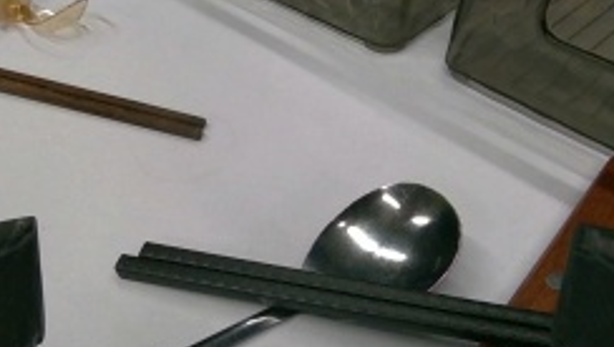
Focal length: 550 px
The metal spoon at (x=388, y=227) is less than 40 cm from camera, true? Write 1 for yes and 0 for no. 1
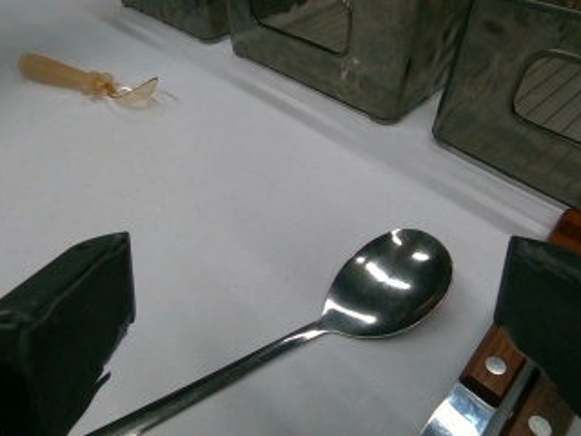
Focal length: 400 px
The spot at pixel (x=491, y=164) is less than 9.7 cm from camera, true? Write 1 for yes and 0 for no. 0
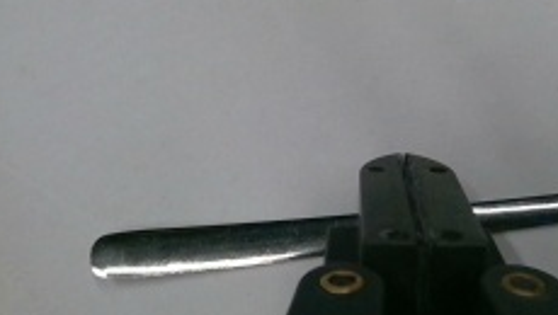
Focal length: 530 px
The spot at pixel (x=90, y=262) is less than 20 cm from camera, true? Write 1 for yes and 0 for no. 1
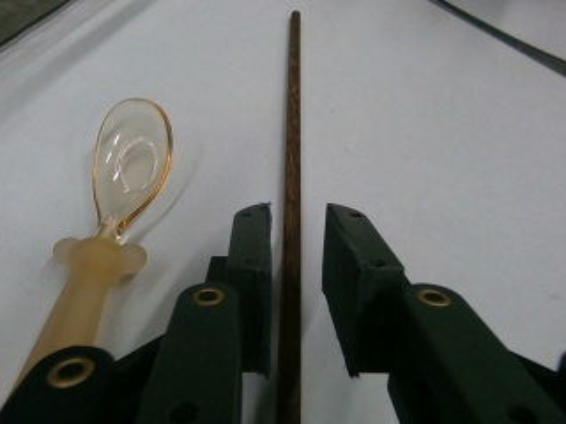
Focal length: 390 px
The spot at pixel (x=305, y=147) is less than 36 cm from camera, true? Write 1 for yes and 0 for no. 1
